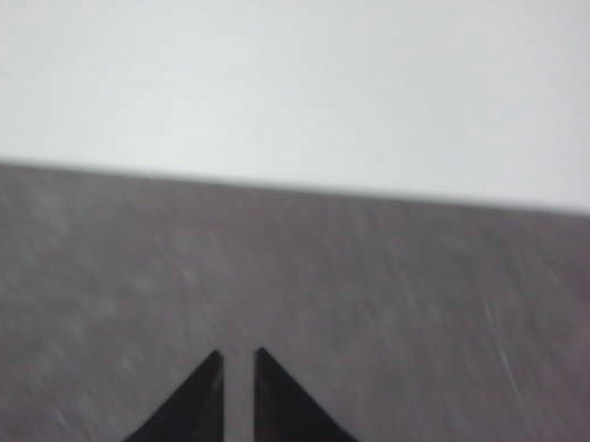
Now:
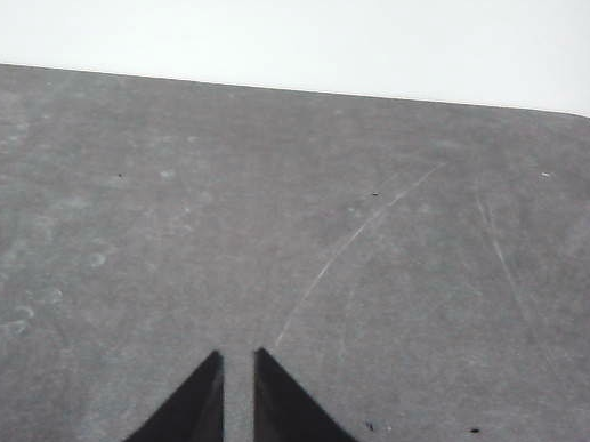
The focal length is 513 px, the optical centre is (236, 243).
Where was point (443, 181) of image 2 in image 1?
[454, 286]
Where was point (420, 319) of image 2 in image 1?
[431, 438]
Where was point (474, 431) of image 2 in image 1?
out of view
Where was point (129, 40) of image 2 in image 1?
[160, 145]
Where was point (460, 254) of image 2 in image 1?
[470, 367]
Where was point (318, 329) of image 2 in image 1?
out of view
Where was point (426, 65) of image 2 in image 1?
[436, 168]
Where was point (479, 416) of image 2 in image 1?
out of view
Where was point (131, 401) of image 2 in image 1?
out of view
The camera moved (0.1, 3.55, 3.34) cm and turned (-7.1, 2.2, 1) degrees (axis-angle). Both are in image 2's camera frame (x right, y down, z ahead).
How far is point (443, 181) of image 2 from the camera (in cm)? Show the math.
Match in image 1: (454, 286)
Lens distortion: small
With the camera's turn undone = (454, 286) rotated by (7.1, -2.2, -1) degrees = (431, 219)
Shift in y = 219 - 181 = 38 px
Pixels from centre = 219 - 243 = -24 px
Depth = (focal length * move down - pixels from centre * move ahead) / shift = (513 * 3.55 - (-24) * 3.34) / 38 = (1821.15 - (-80.16)) / 38 = 1901.31 / 38 = 50.0 cm
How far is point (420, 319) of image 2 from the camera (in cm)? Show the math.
Match in image 1: (431, 438)
Lens distortion: small
With the camera's turn undone = (431, 438) rotated by (7.1, -2.2, -1) degrees = (405, 363)
Shift in y = 363 - 319 = 44 px
Pixels from centre = 363 - 243 = 120 px
Depth = (focal length * move down - pixels from centre * move ahead) / shift = (513 * 3.55 - 120 * 3.34) / 44 = (1821.15 - 400.8) / 44 = 1420.35 / 44 = 32.3 cm
